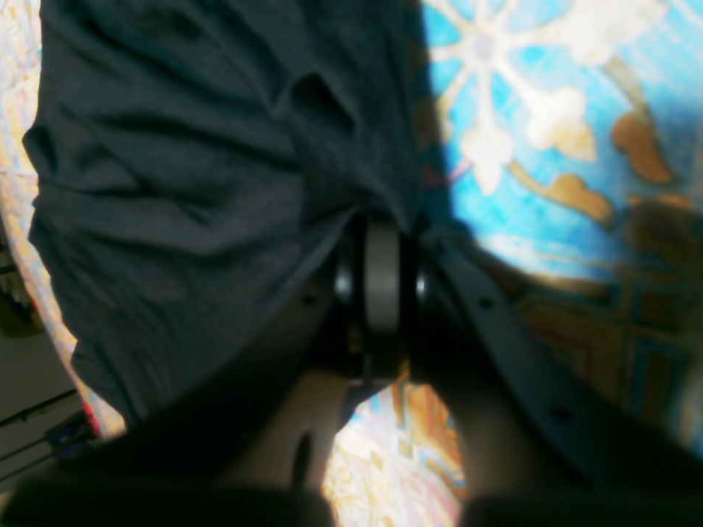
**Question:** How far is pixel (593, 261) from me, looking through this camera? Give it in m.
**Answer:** 0.100

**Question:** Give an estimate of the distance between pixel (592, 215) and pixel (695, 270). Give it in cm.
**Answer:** 2.6

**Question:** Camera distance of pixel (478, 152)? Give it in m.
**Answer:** 0.115

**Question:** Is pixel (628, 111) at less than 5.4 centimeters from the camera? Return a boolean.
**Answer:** false

